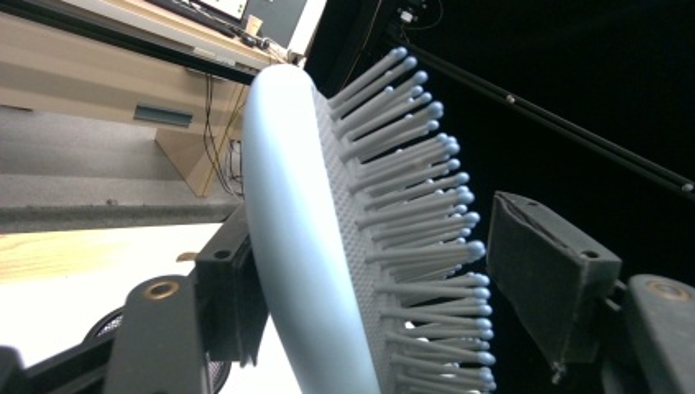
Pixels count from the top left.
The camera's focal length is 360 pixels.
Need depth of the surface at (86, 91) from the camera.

46.6 inches.

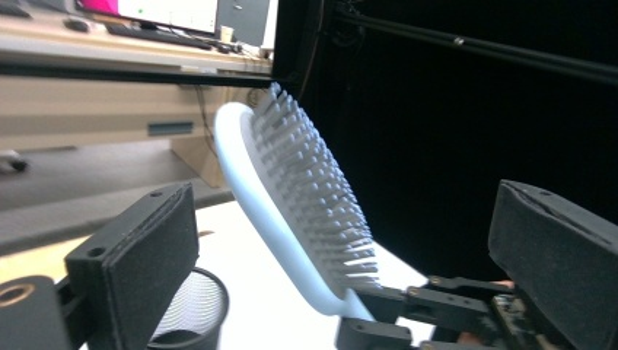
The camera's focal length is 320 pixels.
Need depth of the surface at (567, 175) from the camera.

36.4 inches.

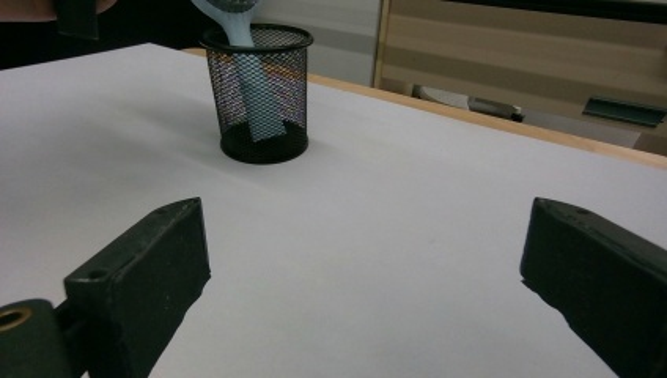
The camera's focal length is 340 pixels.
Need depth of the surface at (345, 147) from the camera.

13.1 inches.

